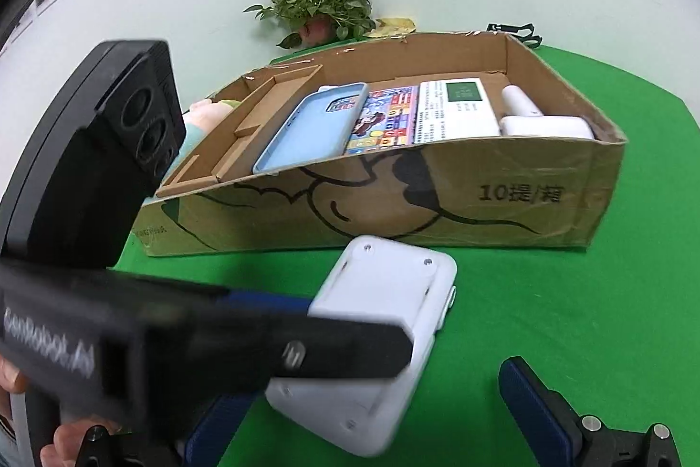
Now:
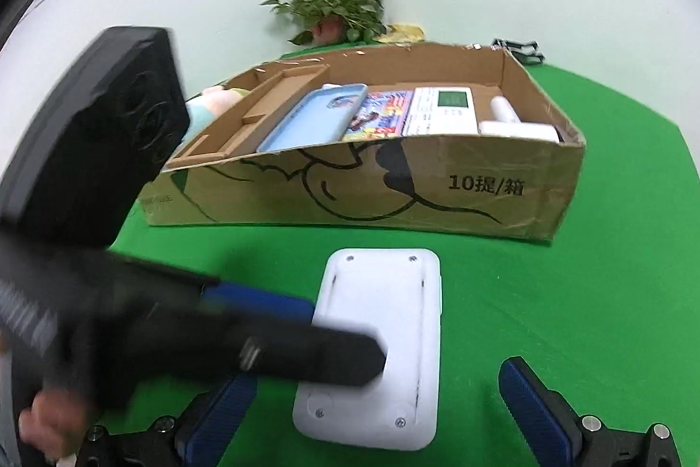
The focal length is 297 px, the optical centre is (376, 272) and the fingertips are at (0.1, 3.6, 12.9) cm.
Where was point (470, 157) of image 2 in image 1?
[503, 163]
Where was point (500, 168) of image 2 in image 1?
[536, 174]
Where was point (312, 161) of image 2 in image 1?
[317, 180]
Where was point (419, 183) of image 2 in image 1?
[445, 196]
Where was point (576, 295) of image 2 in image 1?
[615, 305]
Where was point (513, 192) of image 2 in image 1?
[550, 199]
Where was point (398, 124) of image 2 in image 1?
[408, 125]
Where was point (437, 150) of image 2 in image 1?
[465, 158]
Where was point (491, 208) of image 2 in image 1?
[525, 217]
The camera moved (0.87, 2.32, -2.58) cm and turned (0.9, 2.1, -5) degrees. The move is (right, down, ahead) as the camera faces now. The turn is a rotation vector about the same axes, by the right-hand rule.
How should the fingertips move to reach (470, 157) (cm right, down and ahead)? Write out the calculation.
Same point in image 1: (503, 163)
Lens distortion: too large to triangulate
Depth ≈ 18.3 cm
Right of the camera ≈ 6.4 cm
Down from the camera ≈ -7.8 cm
From the fingertips = (right, down, depth) − fingertips = (6.4, -7.8, 18.3) − (0.1, 3.6, 12.9) = (6.3, -11.4, 5.4) cm
Is that point where the fingertips would close? no
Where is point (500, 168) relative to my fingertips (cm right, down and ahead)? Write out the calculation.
Same point in image 1: (536, 174)
Lens distortion: too large to triangulate
Depth ≈ 18.4 cm
Right of the camera ≈ 8.6 cm
Down from the camera ≈ -7.2 cm
From the fingertips = (right, down, depth) − fingertips = (8.6, -7.2, 18.4) − (0.1, 3.6, 12.9) = (8.5, -10.8, 5.5) cm
Is that point where the fingertips would close? no
